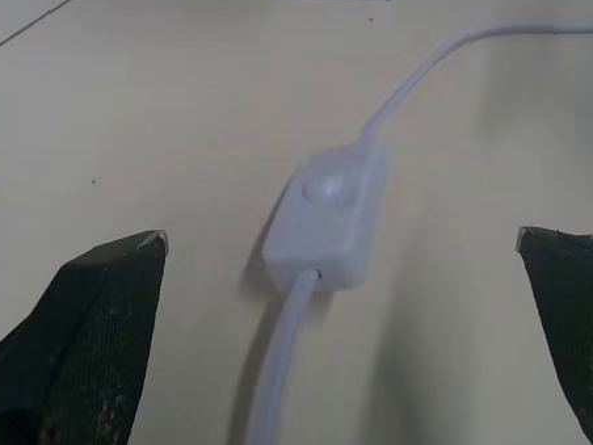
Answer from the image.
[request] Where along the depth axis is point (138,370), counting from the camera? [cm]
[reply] approximately 8.6cm
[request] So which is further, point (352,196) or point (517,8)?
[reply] point (517,8)
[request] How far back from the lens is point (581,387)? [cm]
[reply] approximately 8.1cm
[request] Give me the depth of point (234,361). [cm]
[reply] approximately 13.7cm
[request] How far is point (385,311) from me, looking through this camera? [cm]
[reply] approximately 15.2cm
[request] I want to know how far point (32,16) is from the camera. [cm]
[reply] approximately 21.5cm
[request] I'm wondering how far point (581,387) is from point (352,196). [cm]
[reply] approximately 7.8cm
